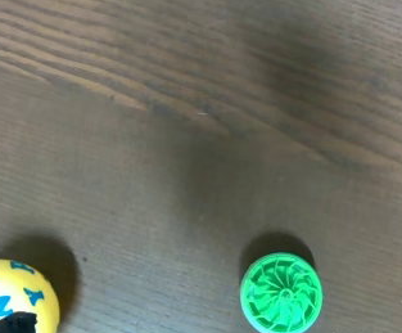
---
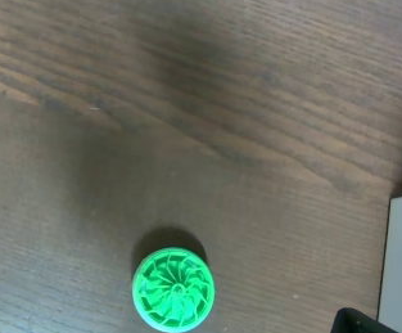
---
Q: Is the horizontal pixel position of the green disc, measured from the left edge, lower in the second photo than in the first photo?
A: yes
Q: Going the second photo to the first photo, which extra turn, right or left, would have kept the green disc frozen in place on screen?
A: right
